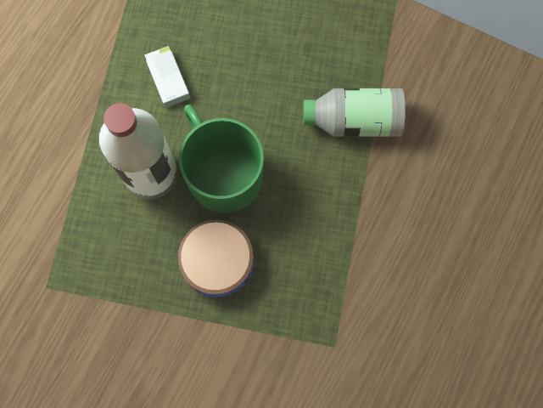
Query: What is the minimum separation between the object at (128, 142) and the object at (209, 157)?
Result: 1.2 cm.
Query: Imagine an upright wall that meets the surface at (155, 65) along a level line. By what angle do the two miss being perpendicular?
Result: 0°.
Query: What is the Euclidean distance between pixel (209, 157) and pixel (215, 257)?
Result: 13.2 cm.
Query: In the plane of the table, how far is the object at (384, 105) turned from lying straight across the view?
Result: 0°.
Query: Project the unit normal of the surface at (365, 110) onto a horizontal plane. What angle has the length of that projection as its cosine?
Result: 72°.
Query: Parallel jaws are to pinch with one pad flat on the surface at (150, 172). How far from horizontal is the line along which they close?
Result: 0°.
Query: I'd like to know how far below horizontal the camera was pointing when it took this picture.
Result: 76°.
